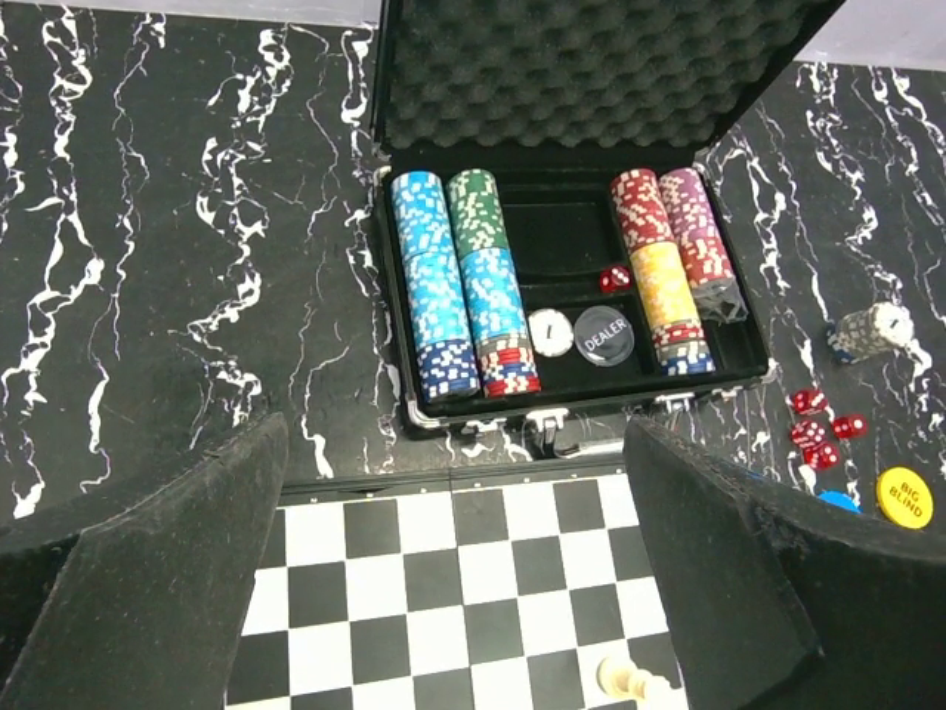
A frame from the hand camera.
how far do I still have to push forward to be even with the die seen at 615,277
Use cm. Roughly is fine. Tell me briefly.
27 centimeters along the approach axis.
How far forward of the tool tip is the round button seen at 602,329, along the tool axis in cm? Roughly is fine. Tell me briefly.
About 24 centimeters, forward only.
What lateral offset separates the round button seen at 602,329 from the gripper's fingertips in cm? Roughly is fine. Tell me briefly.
11 centimeters to the right.
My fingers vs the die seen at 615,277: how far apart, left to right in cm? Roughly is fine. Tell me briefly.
Close to 12 centimeters to the right.
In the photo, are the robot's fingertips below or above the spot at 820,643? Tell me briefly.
In the photo, the robot's fingertips are above the spot at 820,643.
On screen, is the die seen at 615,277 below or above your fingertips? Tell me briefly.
In the camera image, the die seen at 615,277 is above the fingertips.
